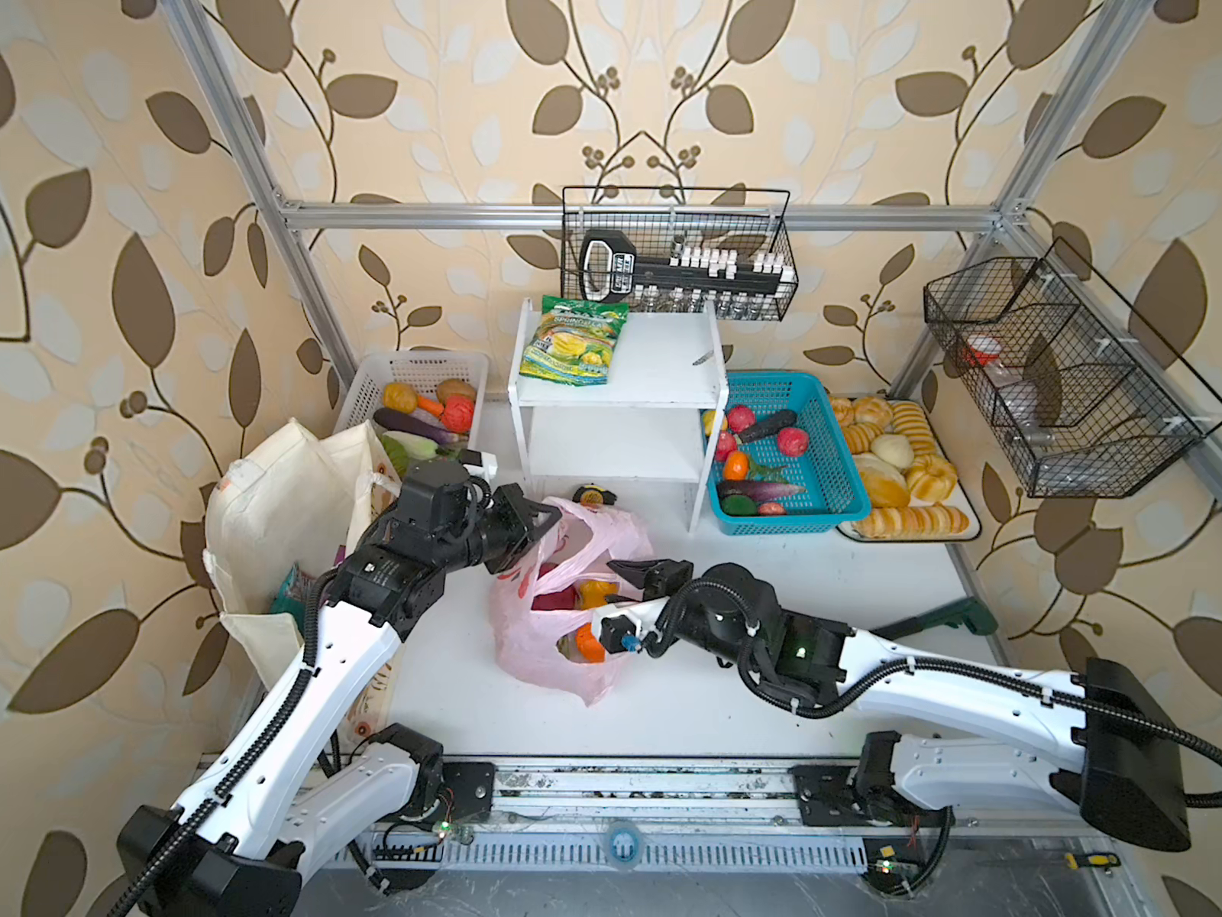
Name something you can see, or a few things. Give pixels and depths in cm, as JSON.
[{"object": "red tomato", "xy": [458, 412], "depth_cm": 109.1}, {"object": "white plastic vegetable basket", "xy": [362, 400], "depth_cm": 111.5}, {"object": "white two-tier shelf", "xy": [641, 427], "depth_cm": 96.2}, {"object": "aluminium base rail", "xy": [543, 815], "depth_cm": 73.9}, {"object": "purple eggplant", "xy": [390, 419], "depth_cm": 113.6}, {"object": "brown potato", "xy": [396, 398], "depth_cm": 113.9}]
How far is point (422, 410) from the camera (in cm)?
120.6
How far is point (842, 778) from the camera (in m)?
0.759
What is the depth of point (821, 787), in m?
0.753
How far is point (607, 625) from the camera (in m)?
0.586
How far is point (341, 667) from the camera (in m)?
0.455
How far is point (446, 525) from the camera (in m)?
0.555
